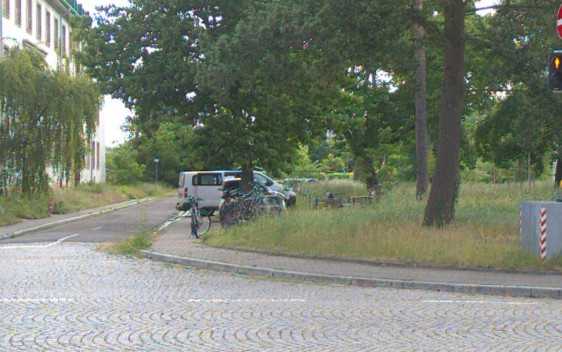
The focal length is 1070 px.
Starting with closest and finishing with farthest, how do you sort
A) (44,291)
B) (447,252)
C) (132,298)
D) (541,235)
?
(132,298) < (44,291) < (541,235) < (447,252)

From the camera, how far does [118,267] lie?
19.2 meters

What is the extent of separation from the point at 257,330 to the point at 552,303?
4.70 meters

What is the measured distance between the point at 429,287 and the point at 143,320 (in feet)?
19.2

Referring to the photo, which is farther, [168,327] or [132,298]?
[132,298]

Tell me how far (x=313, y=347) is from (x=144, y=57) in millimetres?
28325

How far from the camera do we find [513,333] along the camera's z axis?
10372 millimetres

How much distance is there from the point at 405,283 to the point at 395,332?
5.84 m

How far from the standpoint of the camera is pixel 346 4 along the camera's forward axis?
21106 millimetres

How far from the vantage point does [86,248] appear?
80.9ft

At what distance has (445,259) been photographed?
18067mm

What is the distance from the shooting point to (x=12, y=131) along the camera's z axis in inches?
1870

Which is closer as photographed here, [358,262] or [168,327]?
[168,327]

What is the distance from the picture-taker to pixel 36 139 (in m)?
47.2

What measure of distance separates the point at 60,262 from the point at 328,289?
22.9ft

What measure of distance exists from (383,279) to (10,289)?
18.2 ft

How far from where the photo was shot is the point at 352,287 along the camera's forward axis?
16008mm

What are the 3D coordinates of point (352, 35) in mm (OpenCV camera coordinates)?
(1619, -3022, 24162)

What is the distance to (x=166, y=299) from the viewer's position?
45.1ft

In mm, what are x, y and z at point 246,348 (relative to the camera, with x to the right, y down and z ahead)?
(-308, 1478, 9659)

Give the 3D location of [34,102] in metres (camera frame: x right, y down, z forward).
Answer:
(-10.72, -3.02, 47.01)

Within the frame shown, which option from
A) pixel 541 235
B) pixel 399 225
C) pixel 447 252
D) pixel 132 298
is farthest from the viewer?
pixel 399 225

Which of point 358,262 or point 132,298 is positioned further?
point 358,262
